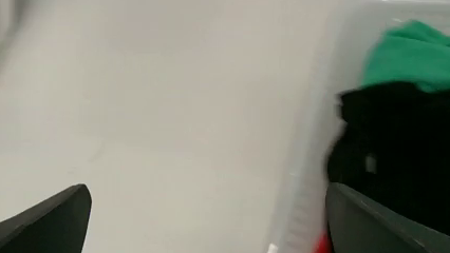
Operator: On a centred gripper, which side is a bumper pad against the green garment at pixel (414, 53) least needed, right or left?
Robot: Left
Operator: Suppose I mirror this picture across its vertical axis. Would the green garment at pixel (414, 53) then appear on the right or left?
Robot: Left
